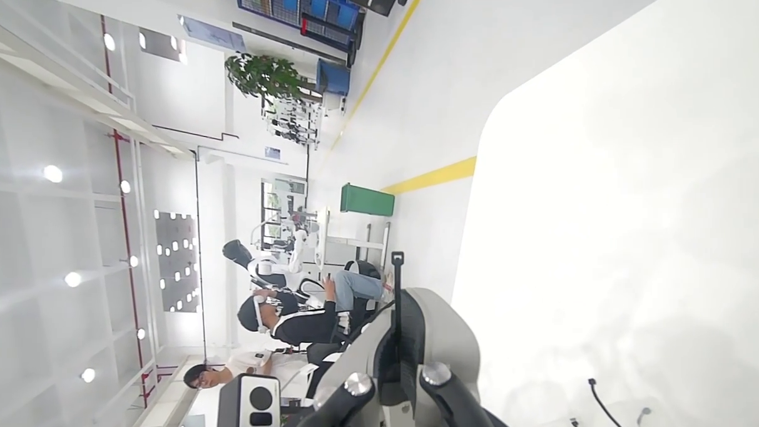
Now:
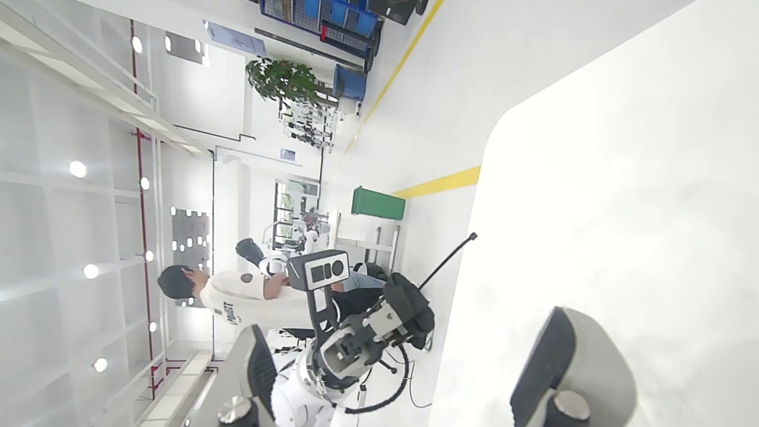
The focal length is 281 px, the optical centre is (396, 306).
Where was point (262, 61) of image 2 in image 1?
[241, 57]
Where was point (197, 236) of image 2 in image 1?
[182, 240]
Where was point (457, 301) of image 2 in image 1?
[456, 295]
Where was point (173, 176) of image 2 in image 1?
[154, 179]
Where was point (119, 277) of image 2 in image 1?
[103, 284]
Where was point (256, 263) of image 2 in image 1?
[244, 265]
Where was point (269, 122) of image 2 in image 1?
[252, 120]
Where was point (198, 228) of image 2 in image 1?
[183, 231]
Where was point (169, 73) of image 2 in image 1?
[145, 71]
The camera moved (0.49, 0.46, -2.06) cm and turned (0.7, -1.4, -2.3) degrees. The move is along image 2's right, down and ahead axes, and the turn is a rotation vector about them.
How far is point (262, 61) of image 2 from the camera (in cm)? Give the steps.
Match in image 1: (241, 57)
Lens distortion: small
Without the rotation = (241, 57) rotated by (-0.7, 1.4, 2.3) degrees = (261, 60)
Shift in x = 261 − 262 = -1 px, too small to triangulate
Depth by eye ≈ 444.9 cm
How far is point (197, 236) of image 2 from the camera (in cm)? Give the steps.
Match in image 1: (182, 240)
Lens distortion: small
Without the rotation = (182, 240) rotated by (-0.7, 1.4, 2.3) degrees = (196, 237)
Shift in x = 196 − 197 = -1 px, too small to triangulate
Depth by eye ≈ 626.2 cm
